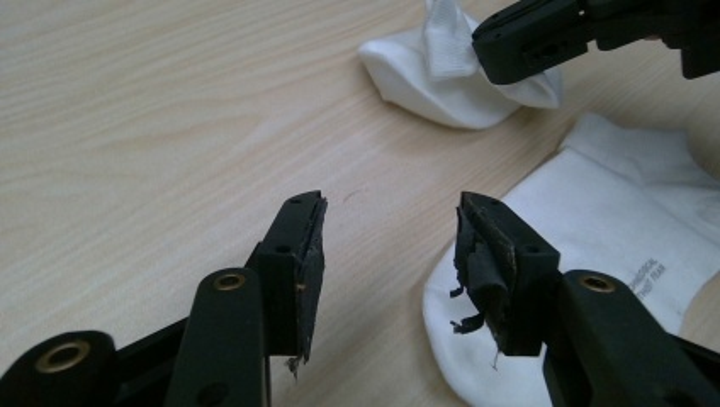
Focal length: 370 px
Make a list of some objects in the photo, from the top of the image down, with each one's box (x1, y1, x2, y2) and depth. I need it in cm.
1. white sock: [358, 0, 562, 129]; 17.0 cm
2. white sock: [423, 115, 720, 407]; 17.7 cm

